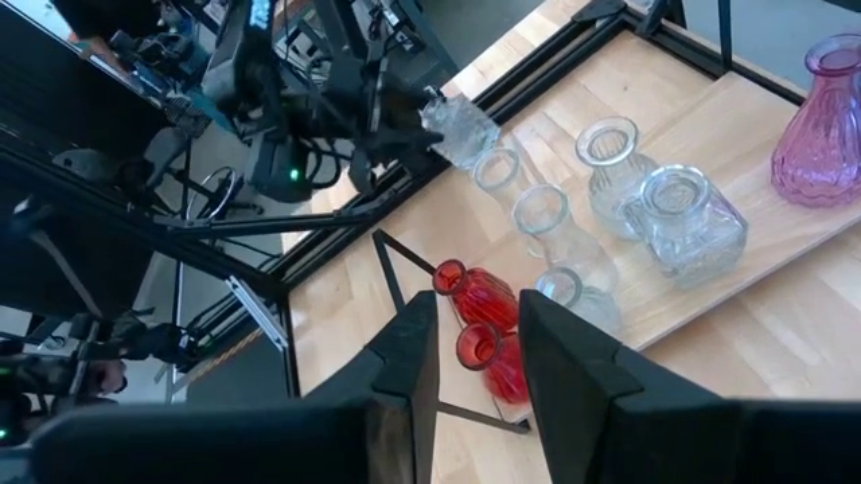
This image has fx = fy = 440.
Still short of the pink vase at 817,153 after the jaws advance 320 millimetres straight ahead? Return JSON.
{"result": false}
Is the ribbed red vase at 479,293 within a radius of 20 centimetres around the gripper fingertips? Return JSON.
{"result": false}
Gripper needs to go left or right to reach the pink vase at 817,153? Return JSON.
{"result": "right"}
